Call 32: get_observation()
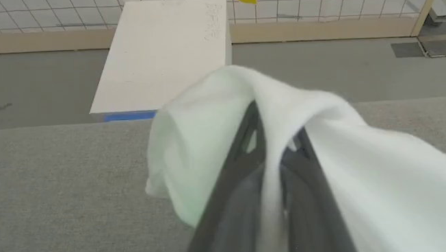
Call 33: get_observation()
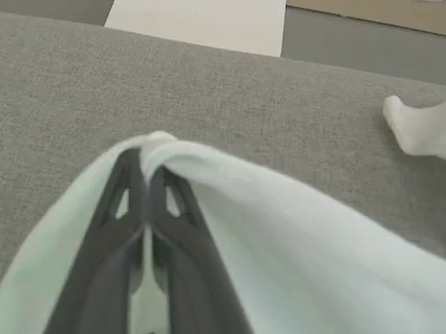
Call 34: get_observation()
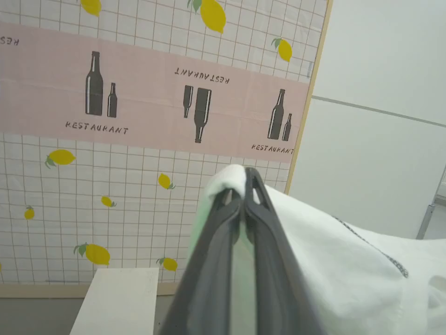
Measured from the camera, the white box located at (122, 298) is 74.9 cm away.
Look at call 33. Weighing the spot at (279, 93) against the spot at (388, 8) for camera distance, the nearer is the spot at (279, 93).
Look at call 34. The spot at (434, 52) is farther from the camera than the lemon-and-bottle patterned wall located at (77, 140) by 26.6 cm.
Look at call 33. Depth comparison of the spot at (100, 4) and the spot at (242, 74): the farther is the spot at (100, 4).
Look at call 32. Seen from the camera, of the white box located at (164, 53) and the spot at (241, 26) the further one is the spot at (241, 26).
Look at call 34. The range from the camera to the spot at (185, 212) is 84.4 cm.
